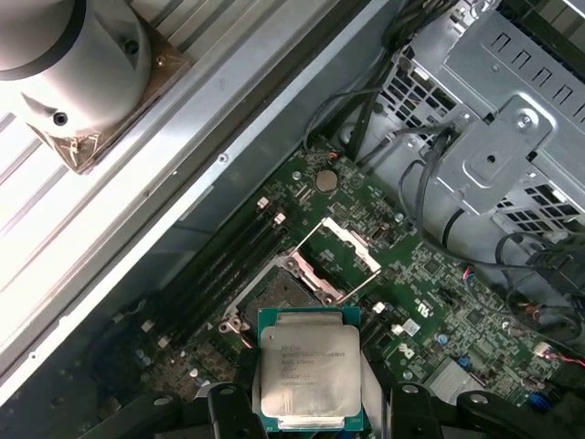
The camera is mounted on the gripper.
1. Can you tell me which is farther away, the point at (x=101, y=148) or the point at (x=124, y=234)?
the point at (x=101, y=148)
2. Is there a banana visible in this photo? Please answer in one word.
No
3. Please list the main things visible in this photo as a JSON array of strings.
["CPU", "gripper fingers", "green circuit board", "CPU socket", "coin battery", "black cables", "metal computer case", "white robot base"]
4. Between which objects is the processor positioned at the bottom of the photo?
Between the gripper fingers
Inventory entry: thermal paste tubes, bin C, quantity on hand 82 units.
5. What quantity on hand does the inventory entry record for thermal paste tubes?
82 units
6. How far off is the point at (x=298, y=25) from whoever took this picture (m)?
about 0.364 m
